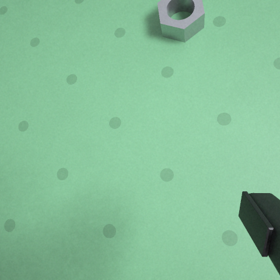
Q: Need depth of the nut near (183, 26) from the camera. [mm] Roughly is fine. Digits only.
A: 210
Q: Could you work out the distance between the nut near (183, 26) and the spot at pixel (86, 55)? [mm] Roughly is fine. Digits only.
A: 82
Q: Given 340 millimeters, is the spot at pixel (232, 123) nearer the camera than that? Answer yes or no.
A: Yes
